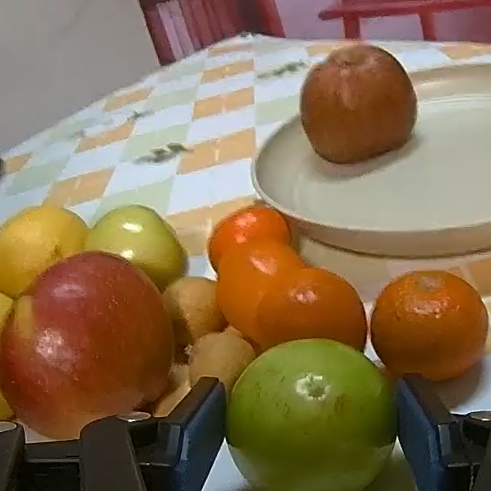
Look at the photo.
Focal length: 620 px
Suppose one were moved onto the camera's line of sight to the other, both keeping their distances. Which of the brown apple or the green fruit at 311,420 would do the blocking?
the green fruit

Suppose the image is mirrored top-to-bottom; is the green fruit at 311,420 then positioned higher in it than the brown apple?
yes

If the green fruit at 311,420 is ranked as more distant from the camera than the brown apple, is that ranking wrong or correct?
wrong

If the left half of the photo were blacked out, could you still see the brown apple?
yes

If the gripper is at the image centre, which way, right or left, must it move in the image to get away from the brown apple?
left

